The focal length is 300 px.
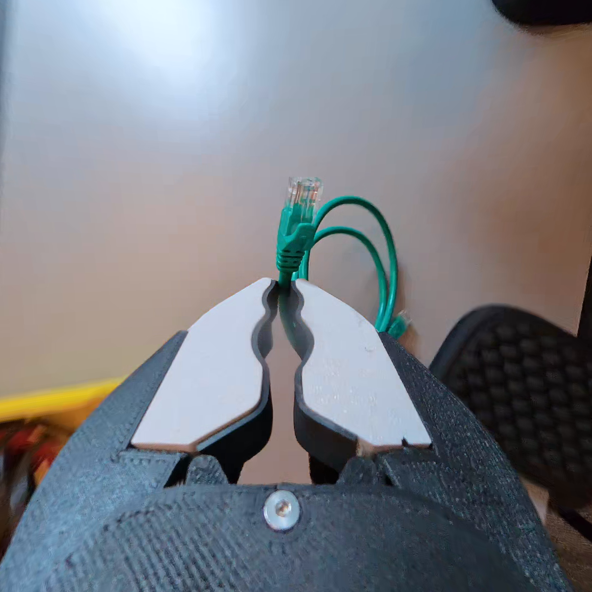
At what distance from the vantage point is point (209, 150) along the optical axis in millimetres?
283

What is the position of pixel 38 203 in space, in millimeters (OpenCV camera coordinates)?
(-252, -89, 284)

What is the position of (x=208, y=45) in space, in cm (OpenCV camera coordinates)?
(-8.3, -23.1, 28.3)

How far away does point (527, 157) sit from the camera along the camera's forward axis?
0.920 ft

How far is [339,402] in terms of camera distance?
7.3 centimetres

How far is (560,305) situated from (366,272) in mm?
175

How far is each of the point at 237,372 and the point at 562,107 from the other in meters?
0.368

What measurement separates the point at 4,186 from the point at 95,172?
3.64 inches

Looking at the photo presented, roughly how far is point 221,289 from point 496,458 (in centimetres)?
25.2

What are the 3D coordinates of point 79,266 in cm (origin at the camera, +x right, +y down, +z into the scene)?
(-21.2, -2.9, 28.4)

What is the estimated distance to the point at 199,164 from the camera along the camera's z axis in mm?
284

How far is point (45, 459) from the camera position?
23.4 centimetres

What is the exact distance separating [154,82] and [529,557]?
1.239ft

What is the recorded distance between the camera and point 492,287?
0.924ft

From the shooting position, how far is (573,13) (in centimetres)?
27.3

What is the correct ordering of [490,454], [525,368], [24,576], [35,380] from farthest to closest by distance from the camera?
[35,380] > [525,368] > [490,454] > [24,576]

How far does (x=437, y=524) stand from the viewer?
4.8 centimetres

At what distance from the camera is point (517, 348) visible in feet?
0.863

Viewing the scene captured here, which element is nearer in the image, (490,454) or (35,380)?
(490,454)

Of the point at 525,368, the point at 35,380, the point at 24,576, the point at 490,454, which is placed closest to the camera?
the point at 24,576

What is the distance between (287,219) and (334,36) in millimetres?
265

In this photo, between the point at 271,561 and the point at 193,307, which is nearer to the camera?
the point at 271,561

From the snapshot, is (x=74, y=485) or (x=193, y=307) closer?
(x=74, y=485)
